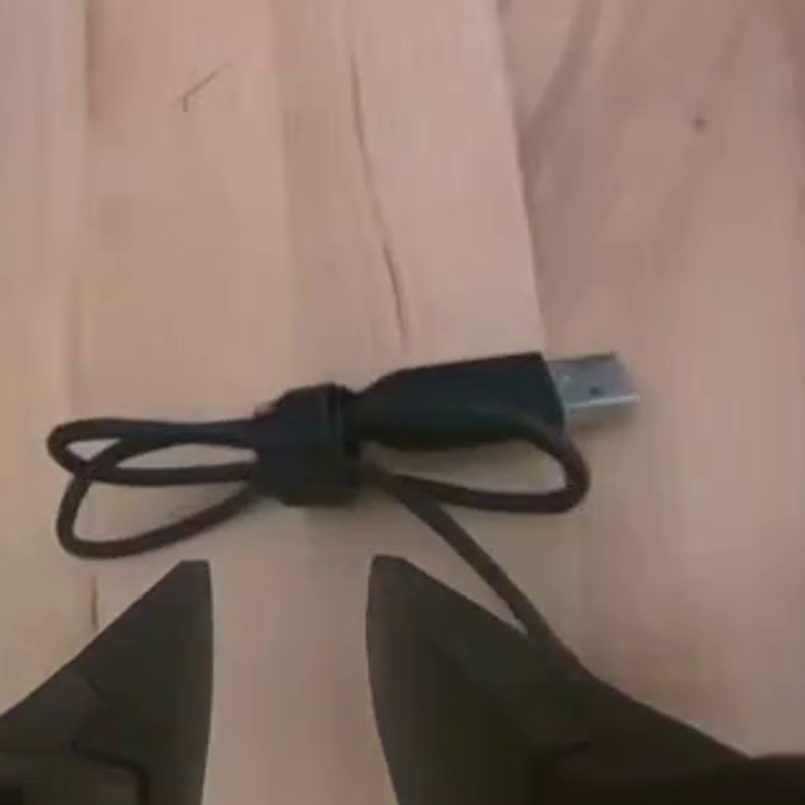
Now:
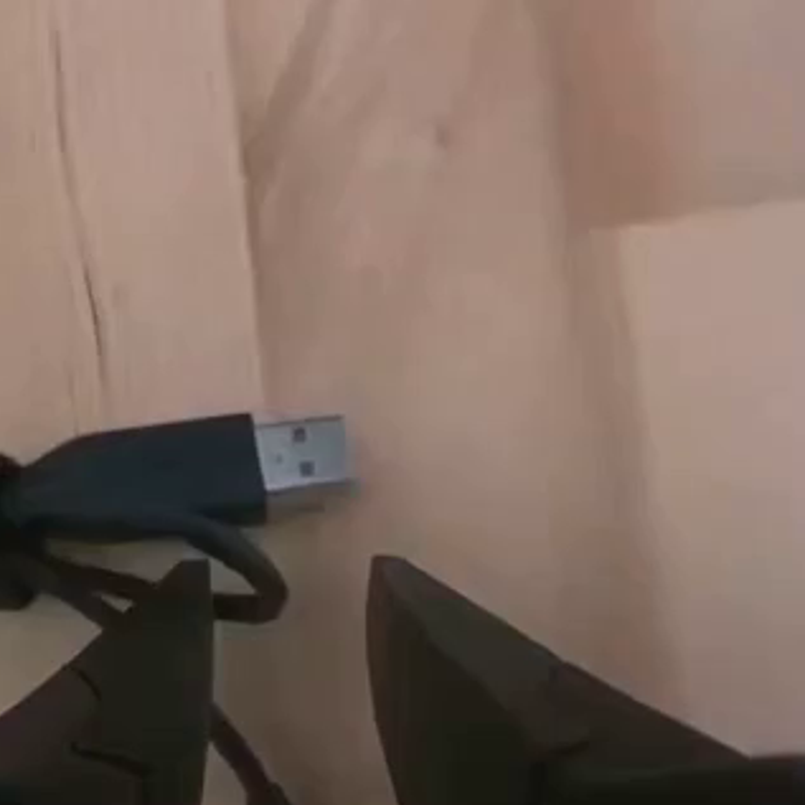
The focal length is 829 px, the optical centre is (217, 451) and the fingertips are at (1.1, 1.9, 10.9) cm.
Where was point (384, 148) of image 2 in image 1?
[645, 135]
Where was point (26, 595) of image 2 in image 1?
[356, 498]
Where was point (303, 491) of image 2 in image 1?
[590, 411]
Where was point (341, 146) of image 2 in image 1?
[605, 136]
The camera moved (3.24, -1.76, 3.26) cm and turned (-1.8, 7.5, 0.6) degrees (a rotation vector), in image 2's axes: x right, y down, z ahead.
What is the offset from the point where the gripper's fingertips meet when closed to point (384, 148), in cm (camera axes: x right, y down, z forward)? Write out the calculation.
In image 1: (645, 135)
Lens distortion: small
Corrected for the turn = (645, 135) rotated by (1.8, -7.5, -0.6) degrees = (517, 120)
Disparity in x = 517 − 384 = 133 px
Pixels from centre = 517 − 217 = 300 px
Depth = (focal length × move right − pixels from centre × move ahead) / disparity = (829 × 3.24 − 300 × 3.26) / 133 = (2685.96 − 978) / 133 = 1707.96 / 133 = 12.8 cm
Right of the camera = (x − centre x) × depth / focal length = (384 − 217) × 12.8 / 829 = 2.6 cm
Down from the camera = (y − centre y) × depth / focal length = (148 − 451) × 12.8 / 829 = -4.7 cm
Offset = (right, down, depth) − fingertips = (2.6, -4.7, 12.8) − (1.1, 1.9, 10.9) = (1.5, -6.6, 1.9) cm
Would closing now pinch that exact spot? no
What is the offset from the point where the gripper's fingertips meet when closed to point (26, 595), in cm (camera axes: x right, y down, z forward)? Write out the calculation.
In image 1: (356, 498)
Lens distortion: small
Corrected for the turn = (356, 498) rotated by (1.8, -7.5, -0.6) degrees = (246, 471)
Disparity in x = 246 − 26 = 220 px
Pixels from centre = 246 − 217 = 29 px
Depth = (focal length × move right − pixels from centre × move ahead) / disparity = (829 × 3.24 − 29 × 3.26) / 220 = (2685.96 − 94.54) / 220 = 2591.42 / 220 = 11.8 cm
Right of the camera = (x − centre x) × depth / focal length = (26 − 217) × 11.8 / 829 = -2.7 cm
Down from the camera = (y − centre y) × depth / focal length = (595 − 451) × 11.8 / 829 = 2.0 cm
Offset = (right, down, depth) − fingertips = (-2.7, 2.0, 11.8) − (1.1, 1.9, 10.9) = (-3.8, 0.1, 0.9) cm
Would closing now pinch that exact spot? maybe
